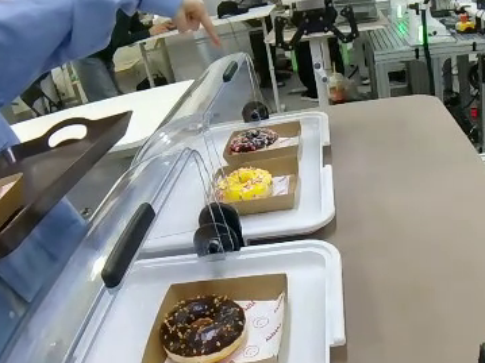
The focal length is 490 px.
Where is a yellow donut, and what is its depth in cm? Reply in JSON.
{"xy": [245, 182], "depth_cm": 76.0}
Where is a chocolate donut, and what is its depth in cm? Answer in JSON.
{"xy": [203, 329], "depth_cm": 49.2}
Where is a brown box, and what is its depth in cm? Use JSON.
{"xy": [264, 286], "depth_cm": 55.1}
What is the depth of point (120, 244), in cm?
32.7
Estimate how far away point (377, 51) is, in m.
2.40
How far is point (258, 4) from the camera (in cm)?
382.2
